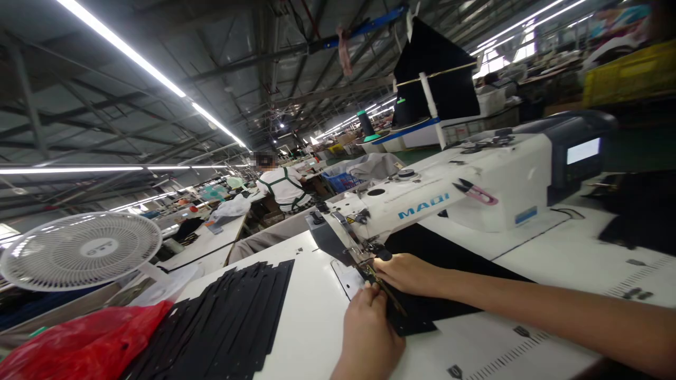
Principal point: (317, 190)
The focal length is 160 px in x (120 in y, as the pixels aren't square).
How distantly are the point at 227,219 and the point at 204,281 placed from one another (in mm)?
968

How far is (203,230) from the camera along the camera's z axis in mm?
1533

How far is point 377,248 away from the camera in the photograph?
0.271 m

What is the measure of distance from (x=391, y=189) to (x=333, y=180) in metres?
1.330

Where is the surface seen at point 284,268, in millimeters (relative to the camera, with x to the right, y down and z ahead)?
(-95, 299, 474)

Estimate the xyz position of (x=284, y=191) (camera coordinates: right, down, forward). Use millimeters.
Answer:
(-295, 19, 1513)

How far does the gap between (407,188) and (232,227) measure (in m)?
1.385

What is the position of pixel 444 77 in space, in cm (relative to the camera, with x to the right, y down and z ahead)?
(38.6, -45.1, 49.6)

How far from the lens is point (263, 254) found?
1.920ft

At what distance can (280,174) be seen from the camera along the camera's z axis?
1.504 metres

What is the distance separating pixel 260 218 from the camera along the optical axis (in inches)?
79.80

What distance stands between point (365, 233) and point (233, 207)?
139.1 cm

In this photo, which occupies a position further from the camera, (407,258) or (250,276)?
(250,276)

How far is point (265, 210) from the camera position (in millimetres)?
2478

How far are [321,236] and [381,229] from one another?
9.8 cm

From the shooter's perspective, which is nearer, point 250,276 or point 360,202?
point 360,202

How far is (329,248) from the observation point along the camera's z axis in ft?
0.839

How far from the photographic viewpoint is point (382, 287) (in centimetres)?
31.2

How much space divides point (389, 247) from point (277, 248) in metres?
0.380

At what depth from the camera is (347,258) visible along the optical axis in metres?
0.280
